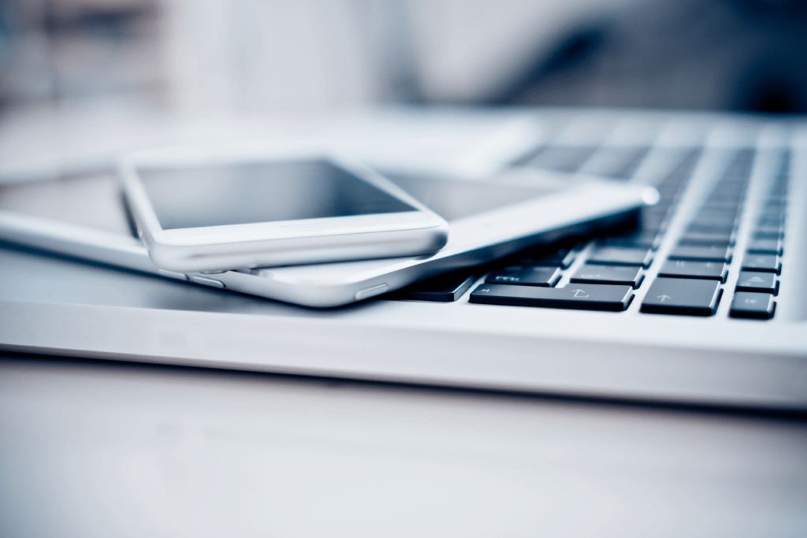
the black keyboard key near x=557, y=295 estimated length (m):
0.03
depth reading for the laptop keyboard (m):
0.23
